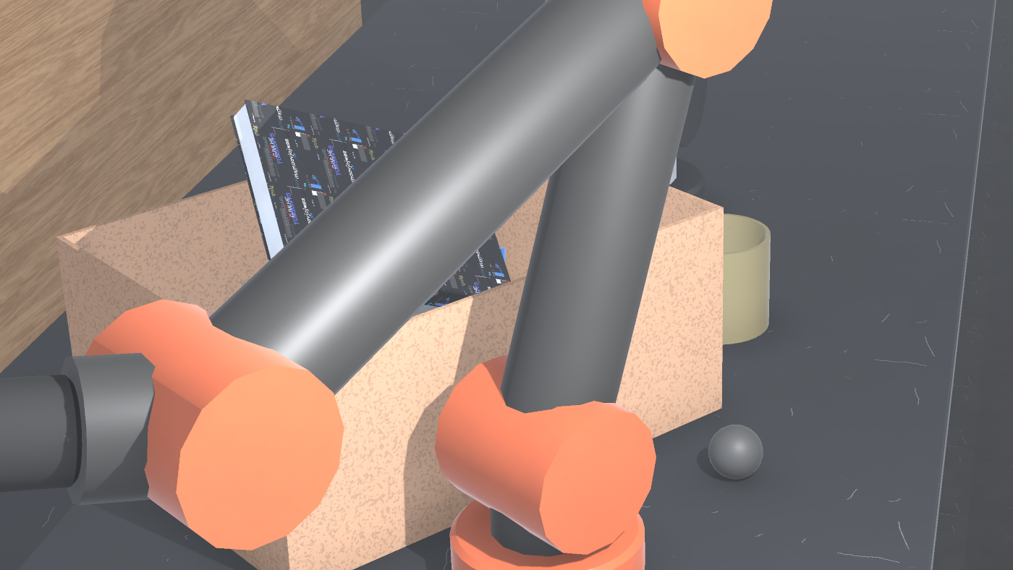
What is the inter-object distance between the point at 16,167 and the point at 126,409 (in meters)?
1.043

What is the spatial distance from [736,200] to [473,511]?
2.226 feet

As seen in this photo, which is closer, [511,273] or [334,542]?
[334,542]

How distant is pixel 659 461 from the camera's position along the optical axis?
4.946ft

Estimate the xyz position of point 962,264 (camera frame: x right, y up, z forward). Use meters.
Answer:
(0.410, 0.019, 1.812)

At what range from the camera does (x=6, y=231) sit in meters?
1.982

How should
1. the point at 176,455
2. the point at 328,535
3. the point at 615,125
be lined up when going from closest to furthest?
the point at 176,455 < the point at 615,125 < the point at 328,535

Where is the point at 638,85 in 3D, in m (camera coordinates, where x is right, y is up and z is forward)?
(0.081, 0.123, 1.239)

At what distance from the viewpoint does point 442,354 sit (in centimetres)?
137.7

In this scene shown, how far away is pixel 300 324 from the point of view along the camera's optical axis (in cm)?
105.8

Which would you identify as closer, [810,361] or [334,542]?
[334,542]

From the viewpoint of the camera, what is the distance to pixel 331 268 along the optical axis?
107.7cm

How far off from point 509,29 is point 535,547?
1.279 m

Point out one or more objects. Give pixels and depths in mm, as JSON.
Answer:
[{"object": "ball", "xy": [735, 451], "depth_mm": 1456}]

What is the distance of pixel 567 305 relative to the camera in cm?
128.1

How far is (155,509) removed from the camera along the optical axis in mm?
1470

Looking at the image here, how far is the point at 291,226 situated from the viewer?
4.635ft

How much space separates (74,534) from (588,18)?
21.60 inches
